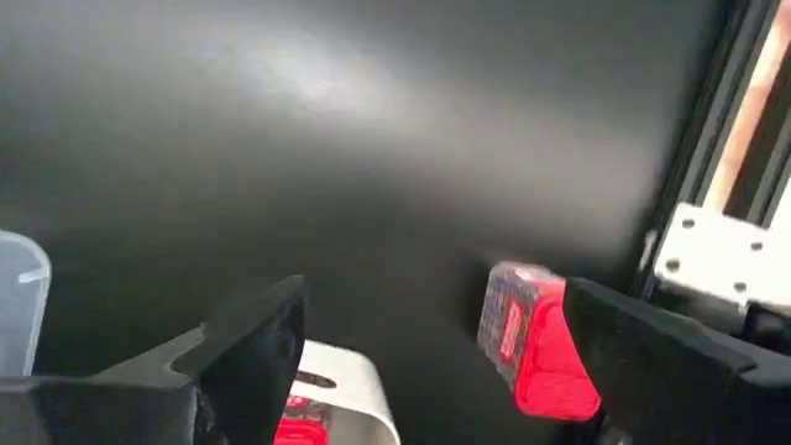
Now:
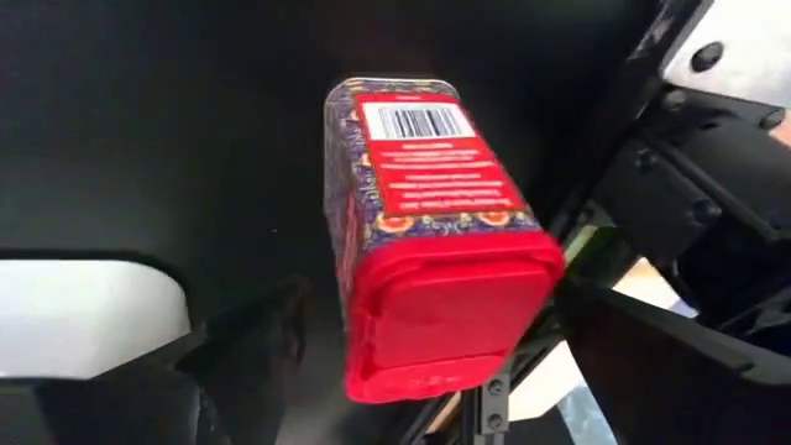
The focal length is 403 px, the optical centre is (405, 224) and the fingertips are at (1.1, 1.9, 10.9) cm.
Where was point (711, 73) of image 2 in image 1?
[676, 274]
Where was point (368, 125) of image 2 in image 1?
[517, 274]
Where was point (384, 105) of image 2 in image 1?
[522, 268]
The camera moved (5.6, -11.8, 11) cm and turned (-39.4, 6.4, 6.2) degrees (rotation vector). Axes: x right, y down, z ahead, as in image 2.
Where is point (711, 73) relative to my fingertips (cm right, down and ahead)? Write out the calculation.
In image 1: (676, 274)
Lens distortion: small
Corrected for the turn = (676, 274) rotated by (39.4, -6.4, -6.2) degrees = (646, -58)
Shift in y = -58 − 73 = -131 px
Pixels from centre = -58 − 224 = -282 px
Depth = (focal length × move down − pixels from centre × move ahead) / shift = (403 × (-11.8) − (-282) × 11) / (-131) = (-4755.4 − (-3102)) / (-131) = -1653.4 / (-131) = 12.6 cm
Right of the camera ≈ 9.7 cm
Down from the camera ≈ -4.8 cm
From the fingertips = (right, down, depth) − fingertips = (9.7, -4.8, 12.6) − (1.1, 1.9, 10.9) = (8.6, -6.7, 1.7) cm
Would the fingertips close on that exact spot? no
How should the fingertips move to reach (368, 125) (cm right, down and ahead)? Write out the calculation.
In image 1: (517, 274)
Lens distortion: small
Corrected for the turn = (517, 274) rotated by (39.4, -6.4, -6.2) degrees = (472, -41)
Shift in y = -41 − 125 = -166 px
Pixels from centre = -41 − 224 = -265 px
Depth = (focal length × move down − pixels from centre × move ahead) / shift = (403 × (-11.8) − (-265) × 11) / (-166) = (-4755.4 − (-2915)) / (-166) = -1840.4 / (-166) = 11.1 cm
Right of the camera = (x − centre x) × depth / focal length = (368 − 405) × 11.1 / 403 = -1.0 cm
Down from the camera = (y − centre y) × depth / focal length = (125 − 224) × 11.1 / 403 = -2.7 cm
From the fingertips = (right, down, depth) − fingertips = (-1.0, -2.7, 11.1) − (1.1, 1.9, 10.9) = (-2.1, -4.6, 0.2) cm
Would the fingertips close on that exact spot? no
